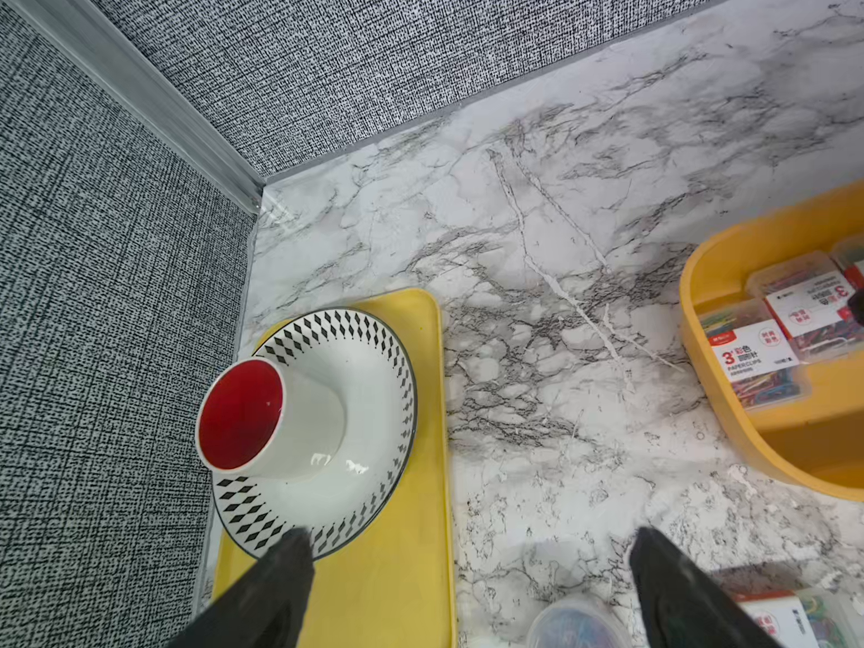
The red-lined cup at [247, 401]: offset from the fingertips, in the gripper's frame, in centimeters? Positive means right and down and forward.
[-18.2, 10.0, 19.3]
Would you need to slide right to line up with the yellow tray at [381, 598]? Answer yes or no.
No
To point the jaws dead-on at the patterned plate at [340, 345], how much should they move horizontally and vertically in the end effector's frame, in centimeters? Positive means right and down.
[-12.0, 8.4]
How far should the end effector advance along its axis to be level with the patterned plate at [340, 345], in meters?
0.255
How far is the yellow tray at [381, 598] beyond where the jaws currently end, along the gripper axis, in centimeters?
10.6
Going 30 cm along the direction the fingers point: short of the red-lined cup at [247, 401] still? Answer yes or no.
No
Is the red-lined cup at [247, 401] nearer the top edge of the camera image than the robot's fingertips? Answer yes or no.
Yes
